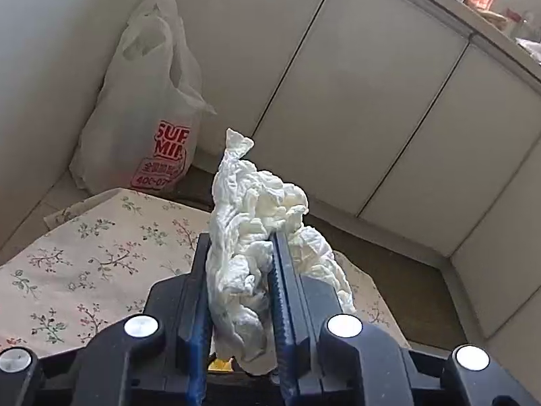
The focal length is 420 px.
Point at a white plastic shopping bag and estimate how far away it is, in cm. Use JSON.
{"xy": [139, 135], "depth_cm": 91.6}
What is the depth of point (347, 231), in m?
1.28
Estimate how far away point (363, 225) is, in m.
1.26
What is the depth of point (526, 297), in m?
0.87
